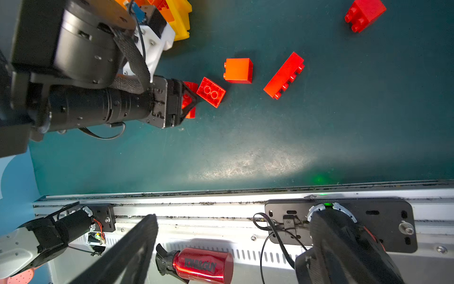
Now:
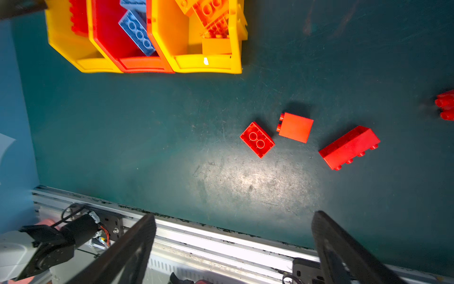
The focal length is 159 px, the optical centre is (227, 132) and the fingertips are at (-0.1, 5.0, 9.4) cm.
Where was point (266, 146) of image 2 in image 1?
[219, 95]
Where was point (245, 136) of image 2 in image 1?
[201, 91]
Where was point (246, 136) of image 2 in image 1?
[202, 91]
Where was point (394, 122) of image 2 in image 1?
[319, 46]
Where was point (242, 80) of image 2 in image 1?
[194, 47]
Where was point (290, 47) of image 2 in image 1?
[227, 8]
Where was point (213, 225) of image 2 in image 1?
[192, 191]
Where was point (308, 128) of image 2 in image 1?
[247, 66]
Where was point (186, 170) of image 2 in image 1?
[161, 143]
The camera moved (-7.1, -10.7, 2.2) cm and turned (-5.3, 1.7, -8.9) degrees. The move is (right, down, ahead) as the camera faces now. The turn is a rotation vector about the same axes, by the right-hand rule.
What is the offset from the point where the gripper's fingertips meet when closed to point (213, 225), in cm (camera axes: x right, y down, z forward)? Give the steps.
Match in image 1: (192, 191)
Lens distortion: small
With the camera's turn undone = (192, 191) rotated by (5.3, -1.7, 8.9) degrees = (181, 169)
Parallax in y = 169 - 225 = -56 px
Pixels from centre = 169 - 132 = 37 px
Depth = (focal length * move down - pixels from centre * move ahead) / parallax = (159 * (-10.7) - 37 * 2.2) / (-56) = (-1701.3 - 81.4) / (-56) = -1782.7 / (-56) = 31.8 cm
Right of the camera: about -2.8 cm
Down from the camera: about 17.6 cm
Offset = (right, down, depth) - fingertips = (-2.8, 17.6, 31.8) - (-0.1, 5.0, 9.4) = (-2.7, 12.6, 22.4) cm
Between the fingers? no
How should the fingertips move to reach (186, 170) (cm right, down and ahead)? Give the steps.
Match in image 1: (161, 143)
Lens distortion: small
With the camera's turn undone = (161, 143) rotated by (5.3, -1.7, 8.9) degrees = (156, 118)
Parallax in y = 118 - 170 = -52 px
Pixels from centre = 118 - 132 = -14 px
Depth = (focal length * move down - pixels from centre * move ahead) / parallax = (159 * (-10.7) - (-14) * 2.2) / (-52) = (-1701.3 - (-30.8)) / (-52) = -1670.5 / (-52) = 32.1 cm
Right of the camera: about -8.3 cm
Down from the camera: about 7.3 cm
Offset = (right, down, depth) - fingertips = (-8.3, 7.3, 32.1) - (-0.1, 5.0, 9.4) = (-8.2, 2.3, 22.7) cm
Between the fingers? no
